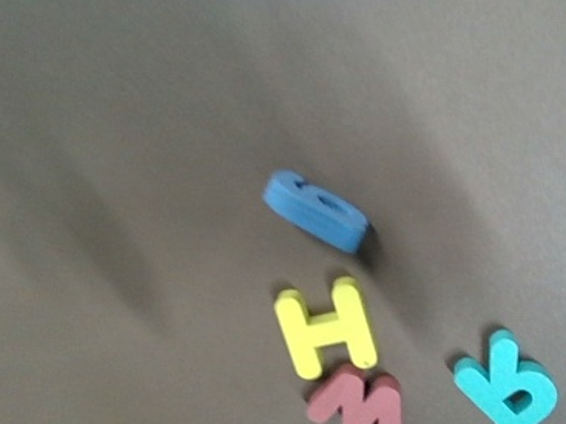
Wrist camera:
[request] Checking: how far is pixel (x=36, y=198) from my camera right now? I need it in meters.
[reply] 0.219 meters from the camera.
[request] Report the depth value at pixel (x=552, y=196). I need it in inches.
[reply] I'd say 7.1 inches.
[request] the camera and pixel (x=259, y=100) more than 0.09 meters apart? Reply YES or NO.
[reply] YES
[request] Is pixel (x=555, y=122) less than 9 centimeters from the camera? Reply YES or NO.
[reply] NO
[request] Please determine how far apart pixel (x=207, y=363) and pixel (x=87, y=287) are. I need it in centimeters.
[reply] 5.0 centimeters or so.
